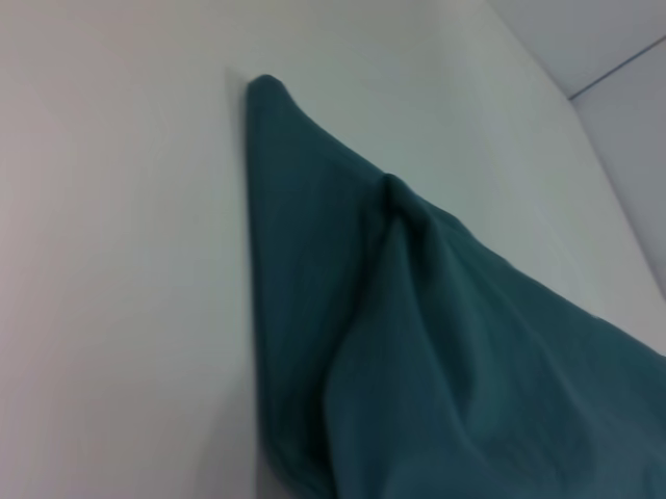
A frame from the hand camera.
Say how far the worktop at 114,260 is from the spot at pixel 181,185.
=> 5.4 centimeters.
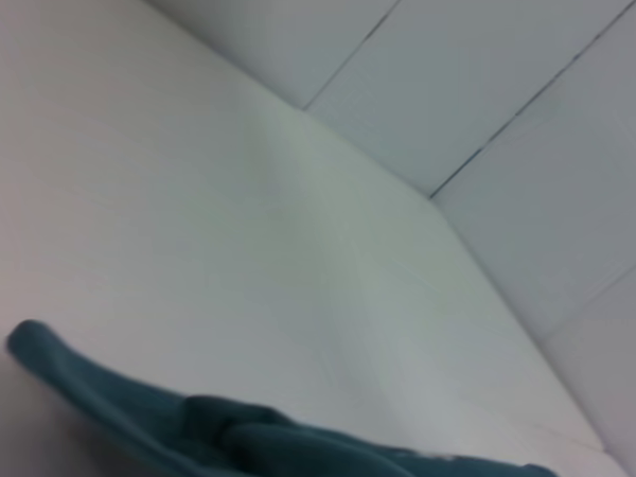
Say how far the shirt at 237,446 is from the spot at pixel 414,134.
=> 96.3 centimeters.
